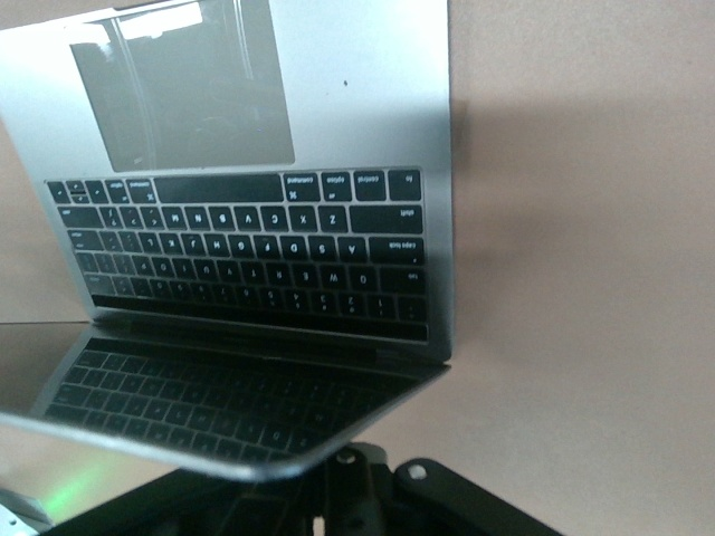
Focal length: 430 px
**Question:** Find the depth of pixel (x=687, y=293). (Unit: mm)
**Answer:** Looks like 210 mm.

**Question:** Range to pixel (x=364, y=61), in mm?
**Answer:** 204 mm.

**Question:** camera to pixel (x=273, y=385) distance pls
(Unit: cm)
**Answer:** The camera is 23.8 cm from pixel (x=273, y=385).

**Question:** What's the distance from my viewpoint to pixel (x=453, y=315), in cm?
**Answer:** Estimated at 25.2 cm.

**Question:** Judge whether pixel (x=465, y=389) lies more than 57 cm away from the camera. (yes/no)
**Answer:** no

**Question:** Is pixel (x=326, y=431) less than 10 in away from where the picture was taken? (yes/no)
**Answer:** yes

